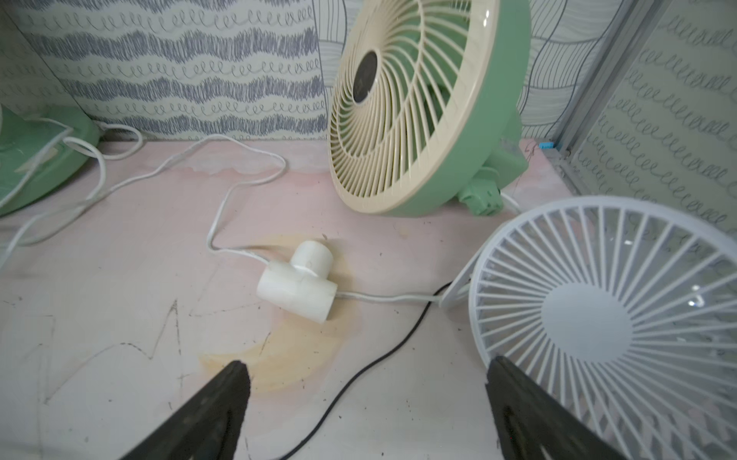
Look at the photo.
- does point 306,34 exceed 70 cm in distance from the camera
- no
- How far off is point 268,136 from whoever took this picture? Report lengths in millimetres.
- ~465 mm
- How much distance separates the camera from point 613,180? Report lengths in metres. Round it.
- ~0.34 m
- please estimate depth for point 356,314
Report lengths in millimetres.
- ~236 mm
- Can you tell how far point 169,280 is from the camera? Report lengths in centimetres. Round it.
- ~26 cm
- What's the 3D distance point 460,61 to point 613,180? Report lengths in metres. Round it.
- ~0.32 m
